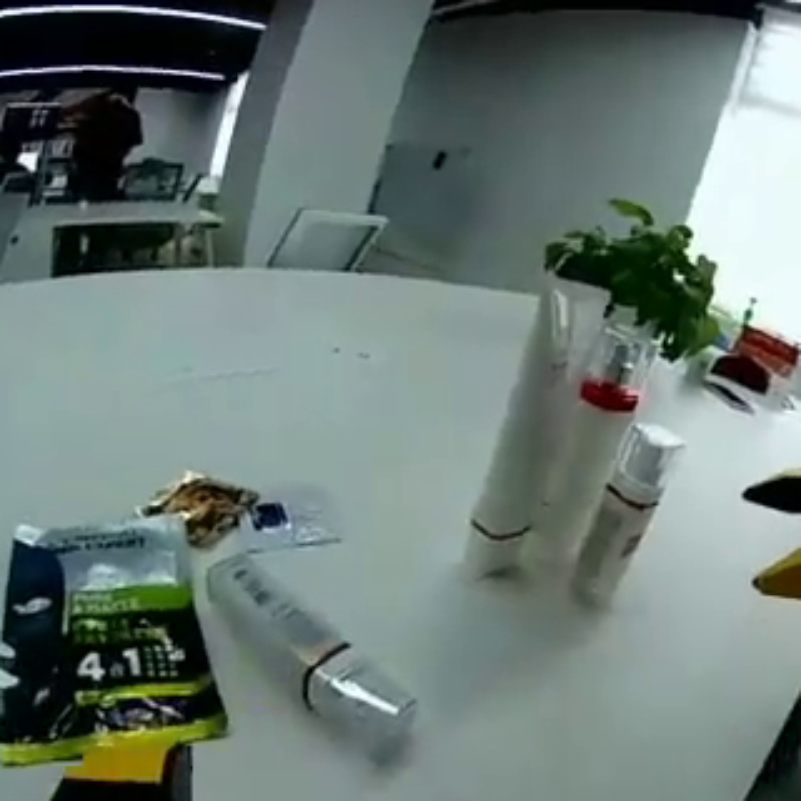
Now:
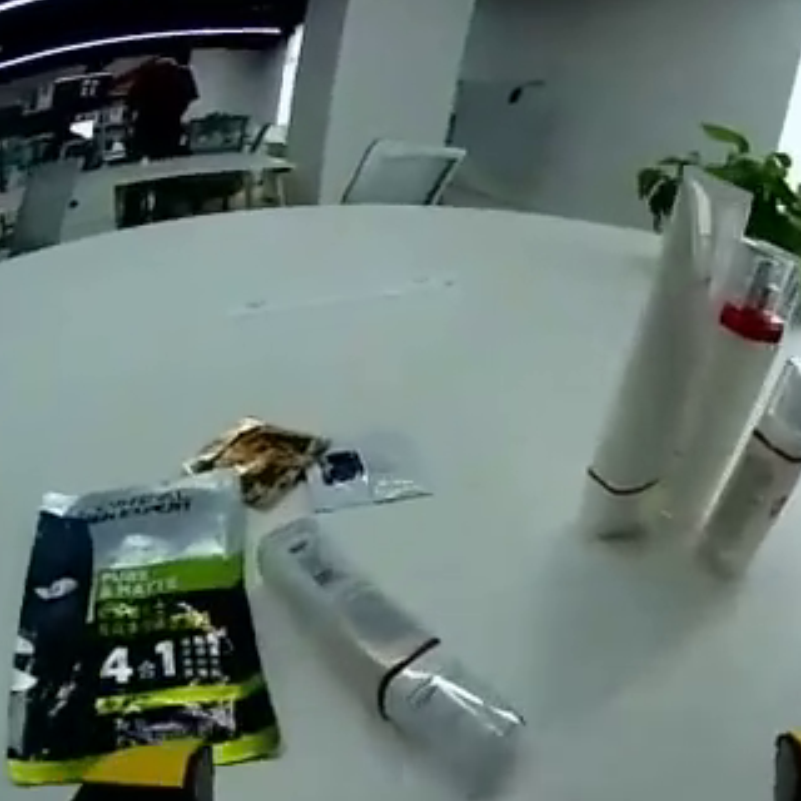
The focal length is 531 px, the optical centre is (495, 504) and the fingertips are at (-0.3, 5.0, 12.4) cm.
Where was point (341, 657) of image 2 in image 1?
[275, 659]
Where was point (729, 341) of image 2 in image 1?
[589, 412]
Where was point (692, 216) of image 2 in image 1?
[551, 312]
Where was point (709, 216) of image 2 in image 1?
[567, 312]
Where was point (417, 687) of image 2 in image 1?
[334, 678]
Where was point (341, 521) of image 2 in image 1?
[270, 559]
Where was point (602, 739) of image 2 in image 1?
[486, 730]
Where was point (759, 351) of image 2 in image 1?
[616, 419]
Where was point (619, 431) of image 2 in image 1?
[495, 487]
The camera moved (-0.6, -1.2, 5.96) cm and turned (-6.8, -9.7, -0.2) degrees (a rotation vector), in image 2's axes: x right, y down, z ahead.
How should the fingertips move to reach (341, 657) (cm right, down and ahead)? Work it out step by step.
Same point in image 1: (275, 659)
Lens distortion: too large to triangulate
Estimated depth ~ 17.7 cm
Right of the camera ~ -5.5 cm
Down from the camera ~ 5.4 cm
Offset = (right, down, depth) - fingertips = (-5.5, 5.4, 17.7) - (-0.3, 5.0, 12.4) = (-5.2, 0.4, 5.3) cm
Between the fingers? no
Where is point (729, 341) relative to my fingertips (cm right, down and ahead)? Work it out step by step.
Same point in image 1: (589, 412)
Lens distortion: too large to triangulate
Estimated depth ~ 23.8 cm
Right of the camera ~ 11.7 cm
Down from the camera ~ -8.1 cm
Offset = (right, down, depth) - fingertips = (11.7, -8.1, 23.8) - (-0.3, 5.0, 12.4) = (12.0, -13.1, 11.4) cm
Between the fingers? no
